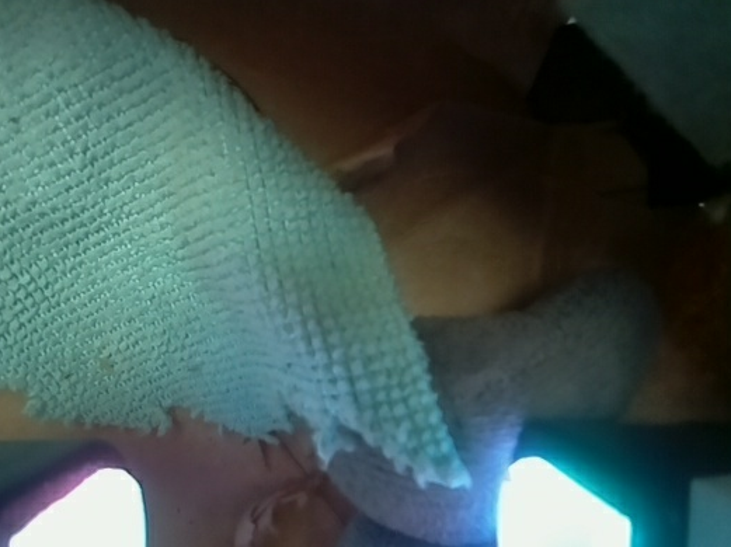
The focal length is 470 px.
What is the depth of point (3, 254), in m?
0.070
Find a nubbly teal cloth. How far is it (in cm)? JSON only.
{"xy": [98, 232], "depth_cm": 7.3}
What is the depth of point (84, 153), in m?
0.068
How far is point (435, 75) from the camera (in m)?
0.087
